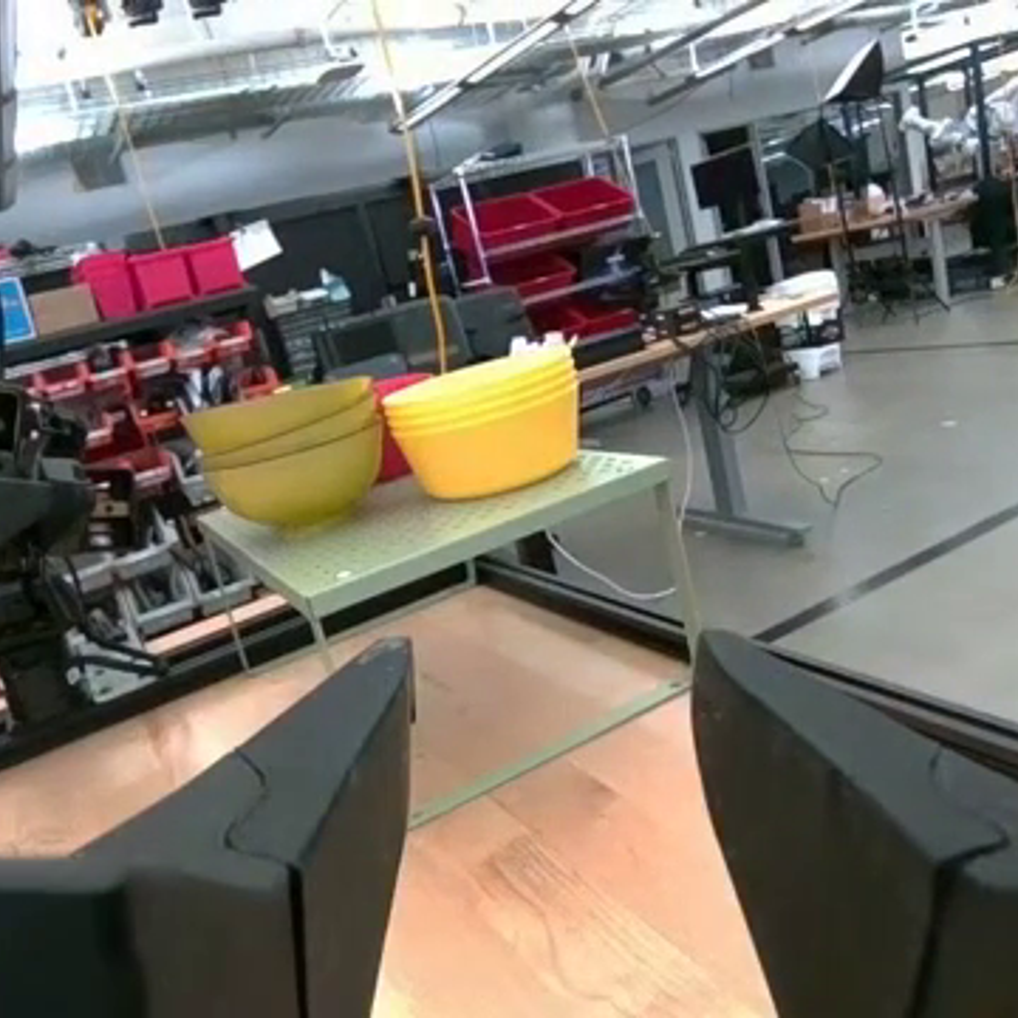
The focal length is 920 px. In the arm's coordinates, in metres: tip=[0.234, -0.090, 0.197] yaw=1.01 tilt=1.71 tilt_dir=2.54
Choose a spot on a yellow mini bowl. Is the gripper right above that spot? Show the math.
Yellow mini bowl: at (482, 456)
Where the gripper would land: below the picture
Error right in the picture ≈ -0.006 m
Error up in the picture ≈ 0.374 m
Picture right, in the arm's axes = (cos(yaw), sin(yaw)) = (cos(1.01), sin(1.01)) = (0.532, 0.847)
Picture up, in the arm's axes = (-sin(yaw), cos(yaw)) = (-0.847, 0.532)
Move = error right · picture right + error up · picture up = -0.006 · (0.532, 0.847) + 0.374 · (-0.847, 0.532) = (-0.320, 0.194) m
New position = tip + move = (0.234, -0.090) + (-0.320, 0.194) = (-0.086, 0.104) m
Distance to move = √((-0.320)² + 0.194²) = 0.374 m
Lined up (within 0.02 m)? 0.374 ≥ 0.02, so no
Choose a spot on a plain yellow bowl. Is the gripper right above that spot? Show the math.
Plain yellow bowl: at (298, 490)
Where the gripper would land: below the picture
Error right in the picture ≈ -0.113 m
Error up in the picture ≈ 0.415 m
Picture right, in the arm's axes = (cos(yaw), sin(yaw)) = (cos(1.01), sin(1.01)) = (0.532, 0.847)
Picture up, in the arm's axes = (-sin(yaw), cos(yaw)) = (-0.847, 0.532)
Move = error right · picture right + error up · picture up = -0.113 · (0.532, 0.847) + 0.415 · (-0.847, 0.532) = (-0.412, 0.125) m
New position = tip + move = (0.234, -0.090) + (-0.412, 0.125) = (-0.178, 0.035) m
Distance to move = √((-0.412)² + 0.125²) = 0.431 m
Lined up (within 0.02 m)? 0.431 ≥ 0.02, so no
